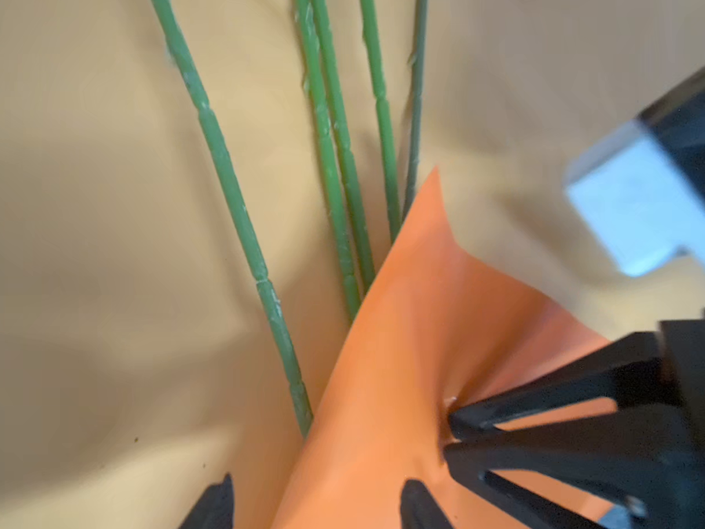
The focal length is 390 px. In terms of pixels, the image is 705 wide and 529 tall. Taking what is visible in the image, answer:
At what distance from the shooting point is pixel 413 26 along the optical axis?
0.563ft

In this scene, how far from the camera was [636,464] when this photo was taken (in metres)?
0.111

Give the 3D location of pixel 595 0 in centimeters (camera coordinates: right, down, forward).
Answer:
(12.6, -13.0, 22.9)

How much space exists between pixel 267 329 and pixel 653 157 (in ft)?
0.380

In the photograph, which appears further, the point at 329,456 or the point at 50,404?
the point at 329,456

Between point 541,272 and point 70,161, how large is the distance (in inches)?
8.10

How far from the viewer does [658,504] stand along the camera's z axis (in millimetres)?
110

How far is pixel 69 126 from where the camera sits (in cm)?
11.1

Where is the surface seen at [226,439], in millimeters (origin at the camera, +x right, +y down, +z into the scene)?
(-45, 58, 132)

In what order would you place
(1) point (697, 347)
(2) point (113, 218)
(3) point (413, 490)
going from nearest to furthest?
(3) point (413, 490) < (2) point (113, 218) < (1) point (697, 347)

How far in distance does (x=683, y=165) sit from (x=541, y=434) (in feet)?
0.274

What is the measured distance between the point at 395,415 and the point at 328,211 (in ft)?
0.261

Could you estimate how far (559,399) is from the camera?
0.512ft

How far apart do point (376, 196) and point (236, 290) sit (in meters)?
0.067

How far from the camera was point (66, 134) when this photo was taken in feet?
0.364

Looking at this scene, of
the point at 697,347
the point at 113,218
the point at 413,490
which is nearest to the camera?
the point at 413,490

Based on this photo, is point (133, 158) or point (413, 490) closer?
point (413, 490)

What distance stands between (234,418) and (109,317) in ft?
0.175

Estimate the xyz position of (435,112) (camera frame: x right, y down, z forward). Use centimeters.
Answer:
(3.4, -6.0, 17.7)

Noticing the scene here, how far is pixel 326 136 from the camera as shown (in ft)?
0.488

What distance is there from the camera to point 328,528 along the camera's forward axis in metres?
0.142

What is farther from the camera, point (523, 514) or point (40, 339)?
point (523, 514)

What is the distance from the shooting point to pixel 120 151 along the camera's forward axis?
0.118 m
